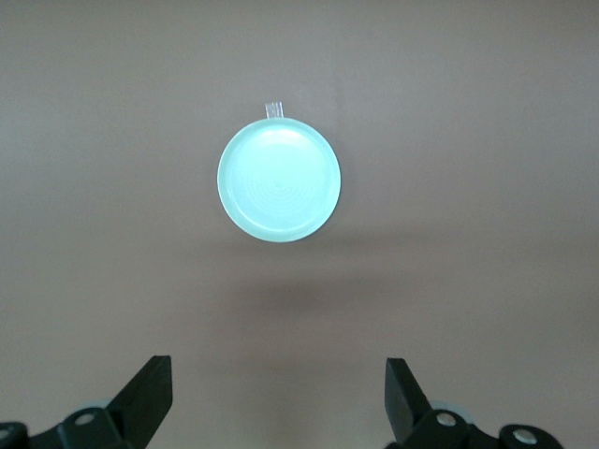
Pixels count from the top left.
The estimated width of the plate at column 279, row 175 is 0.187 metres.
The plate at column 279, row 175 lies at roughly 0.556 metres from the camera.
